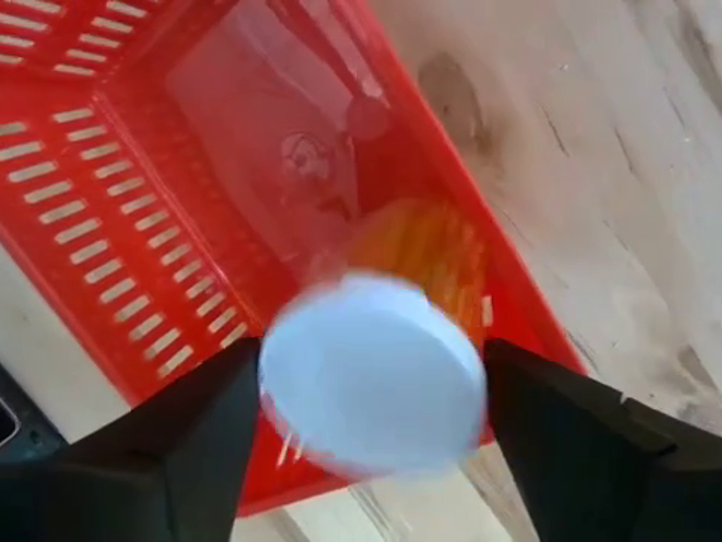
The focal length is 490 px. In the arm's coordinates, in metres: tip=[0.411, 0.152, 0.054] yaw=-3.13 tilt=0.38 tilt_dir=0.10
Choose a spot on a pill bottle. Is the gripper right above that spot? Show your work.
Pill bottle: pixel (372, 374)
Spot straight below the gripper: (378, 355)
Offset right in the picture ≈ 0.002 m
Offset up in the picture ≈ 0.004 m
Picture right, in the arm's axes = (cos(yaw), sin(yaw)) = (cos(-3.13), sin(-3.13)) = (-1.000, -0.012)
Picture up, in the arm's axes = (-sin(yaw), cos(yaw)) = (0.012, -1.000)
Move = offset right · picture right + offset up · picture up = 0.002 · (-1.000, -0.012) + 0.004 · (0.012, -1.000) = (-0.002, -0.004) m
New position = tip + move = (0.411, 0.152) + (-0.002, -0.004) = (0.409, 0.148) m
Distance to move = √((-0.002)² + (-0.004)²) = 0.004 m
Lined up (within 0.02 m)? 0.004 < 0.02, so yes
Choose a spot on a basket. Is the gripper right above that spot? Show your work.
Basket: pixel (113, 226)
Spot straight below the gripper: (378, 355)
Offset right in the picture ≈ -0.095 m
Offset up in the picture ≈ 0.013 m
Picture right, in the arm's axes = (cos(yaw), sin(yaw)) = (cos(-3.13), sin(-3.13)) = (-1.000, -0.012)
Picture up, in the arm's axes = (-sin(yaw), cos(yaw)) = (0.012, -1.000)
Move = offset right · picture right + offset up · picture up = -0.095 · (-1.000, -0.012) + 0.013 · (0.012, -1.000) = (0.095, -0.012) m
New position = tip + move = (0.411, 0.152) + (0.095, -0.012) = (0.506, 0.140) m
Distance to move = √(0.095² + (-0.012)²) = 0.096 m
Lined up (within 0.02 m)? 0.096 ≥ 0.02, so no
